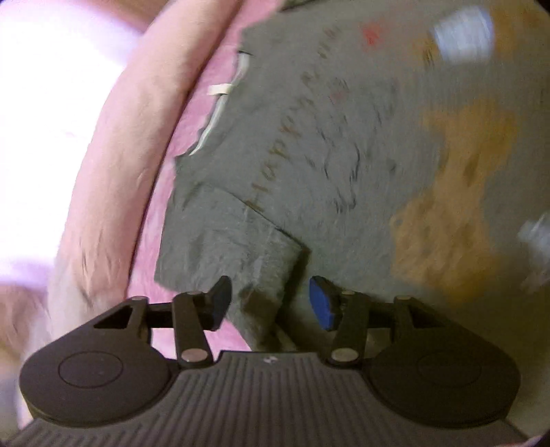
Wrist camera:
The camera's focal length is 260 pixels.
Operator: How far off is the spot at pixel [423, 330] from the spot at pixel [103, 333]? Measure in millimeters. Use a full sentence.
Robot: The real-world distance between the spot at pixel [103, 333] and the spot at pixel [423, 330] is approximately 100mm.
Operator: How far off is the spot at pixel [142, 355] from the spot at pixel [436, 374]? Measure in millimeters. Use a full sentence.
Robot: The real-world distance between the spot at pixel [436, 374] and the spot at pixel [142, 355] is approximately 78mm.
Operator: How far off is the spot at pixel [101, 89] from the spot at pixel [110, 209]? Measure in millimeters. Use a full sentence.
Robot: The real-world distance between the spot at pixel [110, 209] and the spot at pixel [101, 89] is approximately 421mm.
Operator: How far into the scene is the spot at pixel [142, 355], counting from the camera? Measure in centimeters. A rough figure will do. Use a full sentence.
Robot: Relative to the camera, the spot at pixel [142, 355] sits at a depth of 6cm.
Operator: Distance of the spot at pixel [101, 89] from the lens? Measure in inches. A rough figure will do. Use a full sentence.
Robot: The camera is separated from the spot at pixel [101, 89] by 20in.
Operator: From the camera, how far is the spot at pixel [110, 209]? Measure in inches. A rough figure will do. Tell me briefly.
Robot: The spot at pixel [110, 209] is at a depth of 13in.
